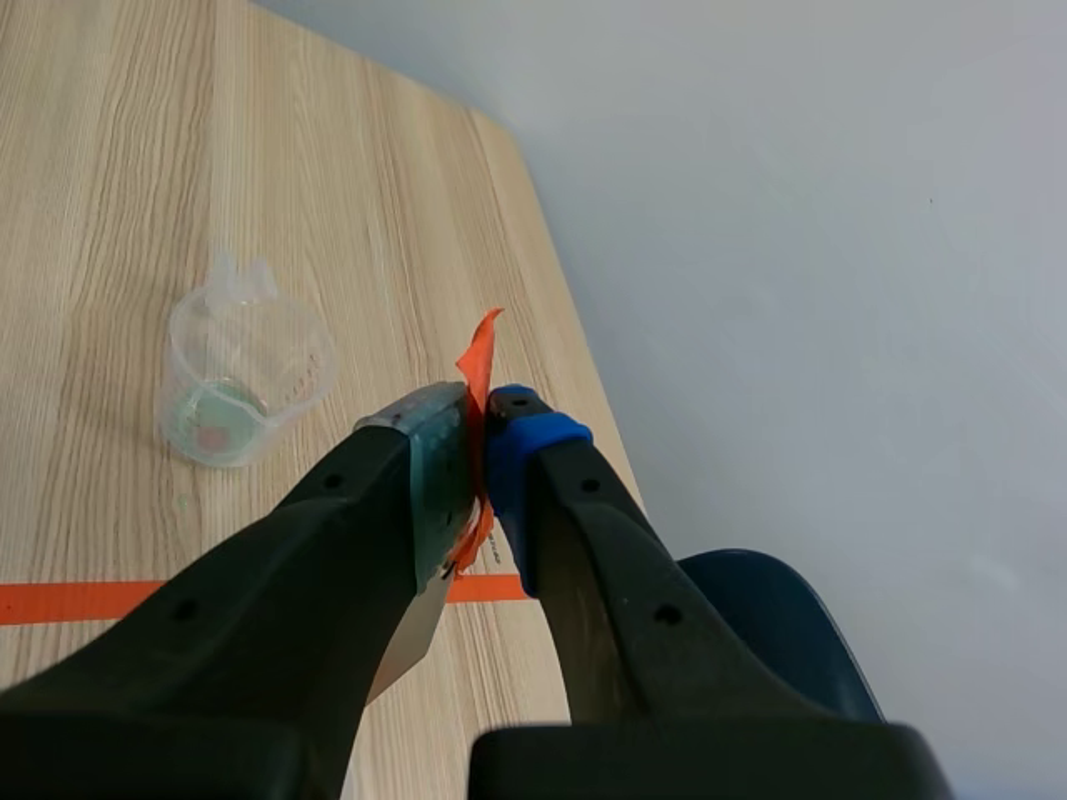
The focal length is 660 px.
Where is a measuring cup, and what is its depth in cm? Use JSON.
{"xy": [242, 375], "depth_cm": 44.8}
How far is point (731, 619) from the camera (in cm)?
58.7
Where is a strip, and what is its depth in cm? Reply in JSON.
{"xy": [27, 604], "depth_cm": 30.7}
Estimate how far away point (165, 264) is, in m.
0.465
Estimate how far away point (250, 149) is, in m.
0.585
